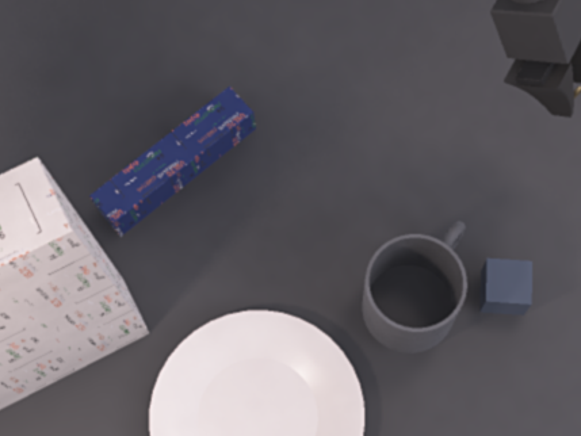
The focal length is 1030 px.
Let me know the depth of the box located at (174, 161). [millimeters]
970mm
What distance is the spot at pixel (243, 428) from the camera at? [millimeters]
923mm
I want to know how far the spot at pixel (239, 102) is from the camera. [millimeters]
987mm
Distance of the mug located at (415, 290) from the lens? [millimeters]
959mm
